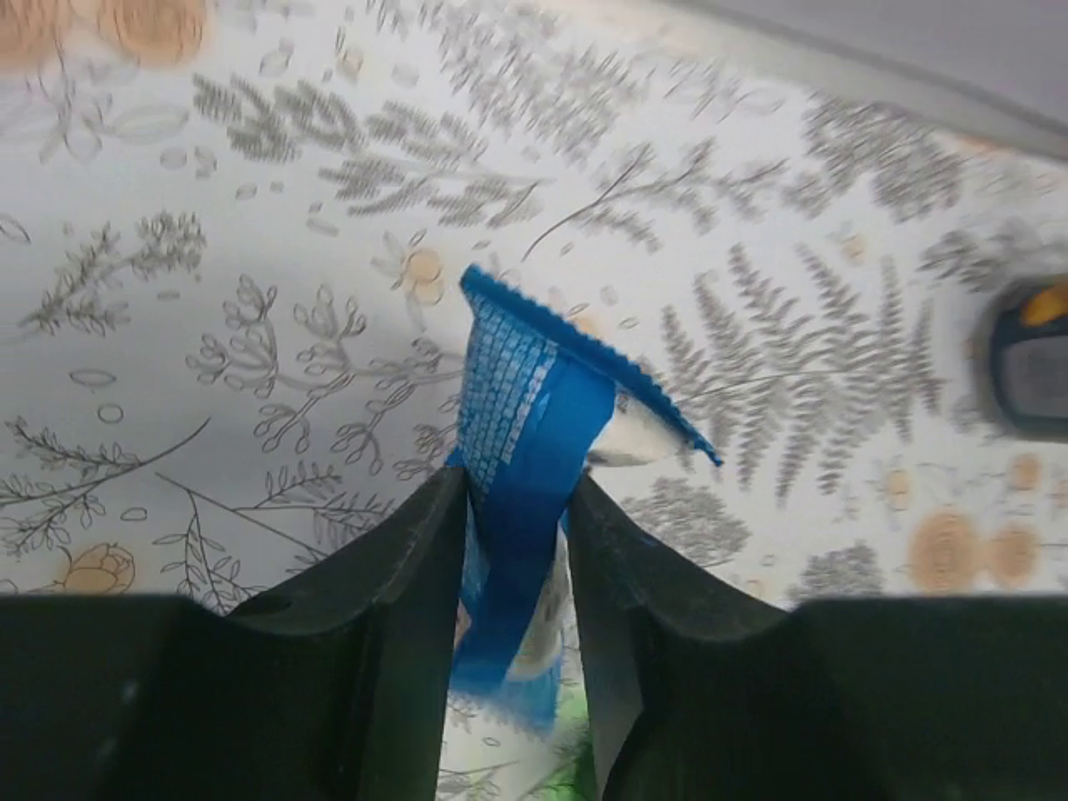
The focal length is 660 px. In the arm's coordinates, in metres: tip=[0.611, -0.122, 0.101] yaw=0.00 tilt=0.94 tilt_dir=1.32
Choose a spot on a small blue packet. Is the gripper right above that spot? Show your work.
Small blue packet: at (546, 387)
Going straight down, the gripper lands at: (515, 485)
Error right in the picture ≈ -0.001 m
Error up in the picture ≈ 0.021 m
Picture right, in the arm's axes = (cos(yaw), sin(yaw)) = (cos(0.00), sin(0.00)) = (1.000, 0.000)
Picture up, in the arm's axes = (-sin(yaw), cos(yaw)) = (0.000, 1.000)
Move = error right × picture right + error up × picture up = -0.001 × (1.000, 0.000) + 0.021 × (0.000, 1.000) = (-0.001, 0.021) m
Target = tip + move = (0.611, -0.122) + (-0.001, 0.021) = (0.610, -0.101) m
Distance to move = √((-0.001)² + 0.021²) = 0.021 m
Lined up (within 0.02 m)? 0.021 ≥ 0.02, so no
